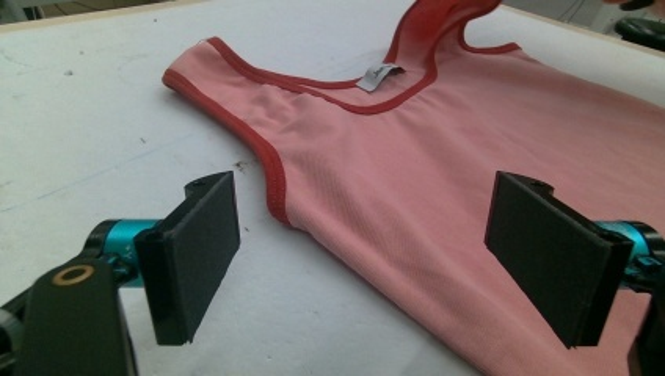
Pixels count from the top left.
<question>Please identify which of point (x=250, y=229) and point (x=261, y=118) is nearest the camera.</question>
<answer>Of point (x=261, y=118) and point (x=250, y=229), the one nearer the lens is point (x=250, y=229).</answer>
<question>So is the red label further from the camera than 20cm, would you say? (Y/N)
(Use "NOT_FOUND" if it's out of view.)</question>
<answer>NOT_FOUND</answer>
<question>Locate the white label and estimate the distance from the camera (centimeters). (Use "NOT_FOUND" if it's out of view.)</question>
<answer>(x=380, y=77), 27cm</answer>
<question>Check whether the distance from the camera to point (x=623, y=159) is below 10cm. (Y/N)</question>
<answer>N</answer>
